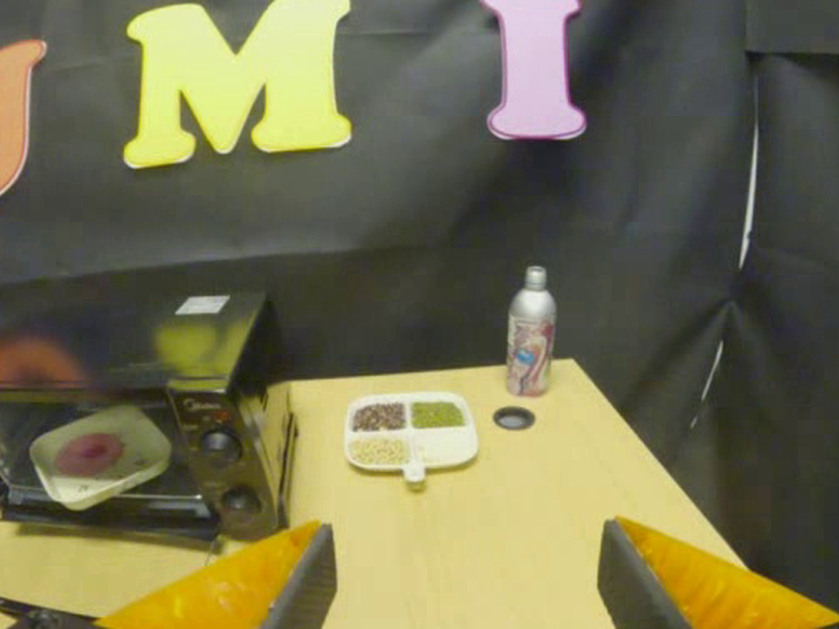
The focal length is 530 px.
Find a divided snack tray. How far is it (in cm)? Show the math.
Pixel: (391, 444)
Edge pixels: (345, 436), (475, 436)
Apparent span = 475 − 345 = 130 px
Actual span ≈ 15.6 cm
Depth = focal length × actual span ÷ apparent span = 530 × 15.6 ÷ 130 = 63.6 cm
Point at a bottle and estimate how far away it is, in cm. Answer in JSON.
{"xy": [530, 325], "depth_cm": 67.7}
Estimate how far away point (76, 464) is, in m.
0.400
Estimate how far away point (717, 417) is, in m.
0.943
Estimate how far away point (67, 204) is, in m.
0.574
